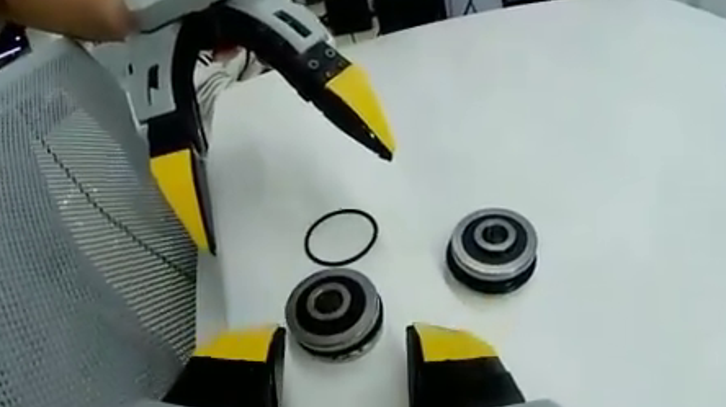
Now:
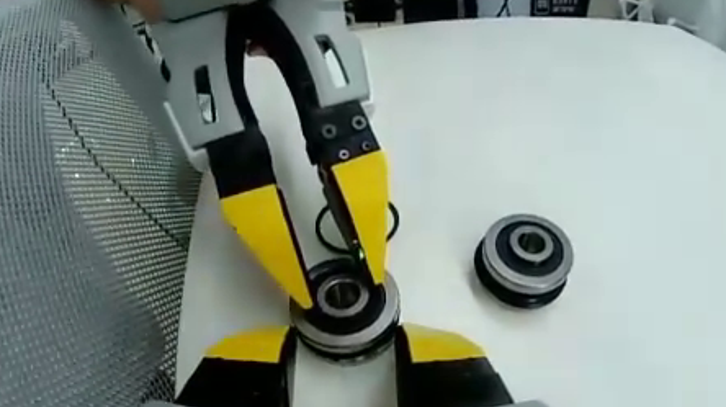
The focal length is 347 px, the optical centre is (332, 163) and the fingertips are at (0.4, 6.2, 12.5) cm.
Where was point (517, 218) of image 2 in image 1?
[480, 213]
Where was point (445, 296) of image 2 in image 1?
[422, 291]
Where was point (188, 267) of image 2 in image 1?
[198, 296]
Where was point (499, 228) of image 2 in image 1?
[464, 225]
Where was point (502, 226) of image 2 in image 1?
[467, 223]
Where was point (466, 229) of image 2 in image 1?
[438, 227]
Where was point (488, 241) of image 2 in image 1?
[455, 237]
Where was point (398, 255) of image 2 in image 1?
[375, 259]
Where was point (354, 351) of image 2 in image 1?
[341, 349]
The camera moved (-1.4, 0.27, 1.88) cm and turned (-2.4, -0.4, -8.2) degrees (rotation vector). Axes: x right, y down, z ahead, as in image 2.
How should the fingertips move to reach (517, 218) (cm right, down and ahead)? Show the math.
In image 1: (480, 213)
Lens distortion: too large to triangulate
Depth by eye ≈ 14.2 cm
Right of the camera ≈ 8.5 cm
Down from the camera ≈ 2.5 cm
From the fingertips = (right, down, depth) - fingertips = (8.5, 2.5, 14.2) - (0.4, 6.2, 12.5) = (8.1, -3.7, 1.7) cm
Between the fingers? no
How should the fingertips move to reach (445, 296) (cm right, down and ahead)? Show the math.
In image 1: (422, 291)
Lens distortion: too large to triangulate
Depth by eye ≈ 13.5 cm
Right of the camera ≈ 4.8 cm
Down from the camera ≈ 5.7 cm
From the fingertips = (right, down, depth) - fingertips = (4.8, 5.7, 13.5) - (0.4, 6.2, 12.5) = (4.4, -0.5, 1.0) cm
Between the fingers? maybe
